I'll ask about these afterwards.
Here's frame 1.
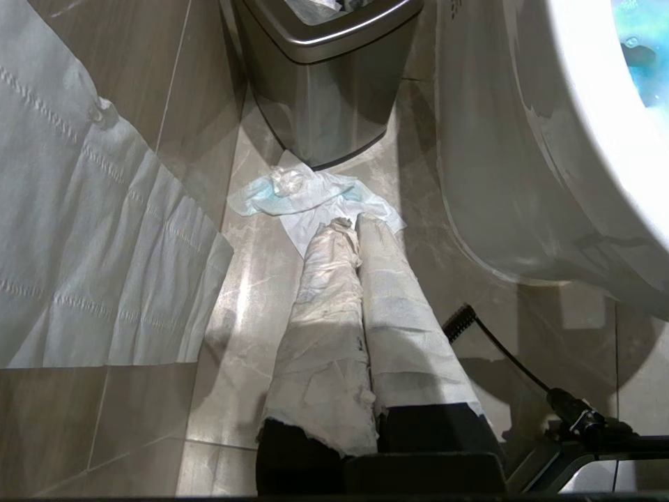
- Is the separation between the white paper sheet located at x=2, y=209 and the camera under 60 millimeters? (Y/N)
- N
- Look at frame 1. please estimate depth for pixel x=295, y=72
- The camera's distance to pixel x=295, y=72 comes out to 516 millimeters.
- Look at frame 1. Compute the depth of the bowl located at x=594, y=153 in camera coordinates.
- The camera is separated from the bowl located at x=594, y=153 by 301 millimeters.
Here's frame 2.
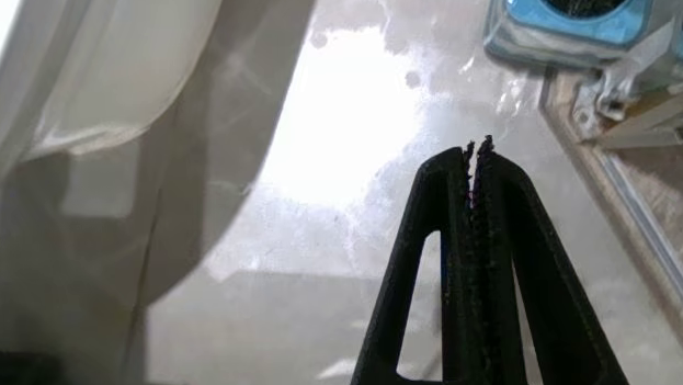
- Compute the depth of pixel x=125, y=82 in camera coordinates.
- From where the picture was taken, pixel x=125, y=82 is about 648 millimeters away.
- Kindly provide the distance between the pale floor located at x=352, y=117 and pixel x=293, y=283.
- From the pale floor located at x=352, y=117 to pixel x=293, y=283 it is 175 millimeters.
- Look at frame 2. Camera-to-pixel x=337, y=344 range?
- Along the camera's viewing axis, pixel x=337, y=344 is 702 millimeters out.
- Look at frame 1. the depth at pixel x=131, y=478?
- Seen from the camera, pixel x=131, y=478 lies at a depth of 489 millimeters.
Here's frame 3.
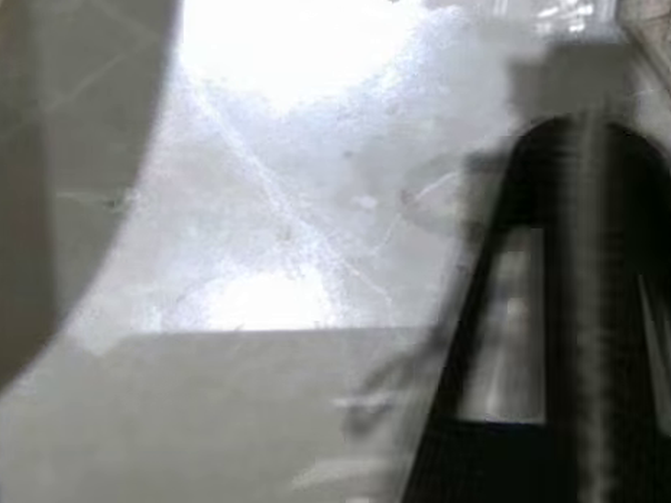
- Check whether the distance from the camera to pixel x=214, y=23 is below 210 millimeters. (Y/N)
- N
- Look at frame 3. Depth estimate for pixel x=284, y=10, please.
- The z-distance from the camera to pixel x=284, y=10 is 521 millimeters.
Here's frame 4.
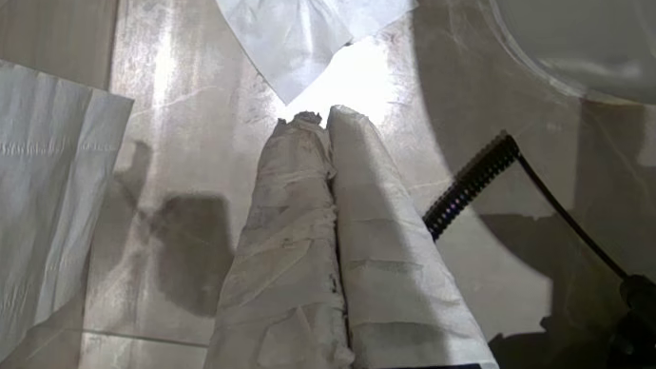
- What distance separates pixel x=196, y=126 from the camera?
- Seen from the camera, pixel x=196, y=126 lies at a depth of 611 millimeters.
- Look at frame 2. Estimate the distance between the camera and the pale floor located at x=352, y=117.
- The camera is separated from the pale floor located at x=352, y=117 by 693 millimeters.
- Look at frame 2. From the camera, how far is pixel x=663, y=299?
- By my estimate, pixel x=663, y=299 is 650 millimeters from the camera.
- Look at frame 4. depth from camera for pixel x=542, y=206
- Pixel x=542, y=206 is at a depth of 668 millimeters.
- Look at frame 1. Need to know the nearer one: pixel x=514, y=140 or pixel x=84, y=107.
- Comparing pixel x=514, y=140 and pixel x=84, y=107, the smaller distance from the camera belongs to pixel x=84, y=107.
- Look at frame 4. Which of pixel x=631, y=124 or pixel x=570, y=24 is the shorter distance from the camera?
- Between pixel x=570, y=24 and pixel x=631, y=124, the nearer to the camera turns out to be pixel x=570, y=24.
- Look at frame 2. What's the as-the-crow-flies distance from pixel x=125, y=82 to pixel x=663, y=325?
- In the real scene, pixel x=125, y=82 and pixel x=663, y=325 are separated by 566 millimeters, point to point.
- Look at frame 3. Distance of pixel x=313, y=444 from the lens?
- Pixel x=313, y=444 has a depth from the camera of 581 millimeters.
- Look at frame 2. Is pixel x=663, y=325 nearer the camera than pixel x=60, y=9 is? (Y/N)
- N
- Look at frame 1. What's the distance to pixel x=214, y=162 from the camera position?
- Pixel x=214, y=162 lies at roughly 668 millimeters from the camera.
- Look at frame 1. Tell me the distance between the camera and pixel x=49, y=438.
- The camera is separated from pixel x=49, y=438 by 325 millimeters.
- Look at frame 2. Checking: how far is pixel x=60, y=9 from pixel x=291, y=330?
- Measured point to point, pixel x=60, y=9 and pixel x=291, y=330 are 435 millimeters apart.
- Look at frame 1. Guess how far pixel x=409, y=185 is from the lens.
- The camera's distance to pixel x=409, y=185 comes out to 784 millimeters.
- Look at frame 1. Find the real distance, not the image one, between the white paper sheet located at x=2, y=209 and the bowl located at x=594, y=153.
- Straight-line distance, the white paper sheet located at x=2, y=209 to the bowl located at x=594, y=153: 323 millimeters.
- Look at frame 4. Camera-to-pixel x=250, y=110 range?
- Pixel x=250, y=110 is at a depth of 616 millimeters.
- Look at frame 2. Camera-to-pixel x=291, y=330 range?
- Pixel x=291, y=330 appears at a camera distance of 705 millimeters.
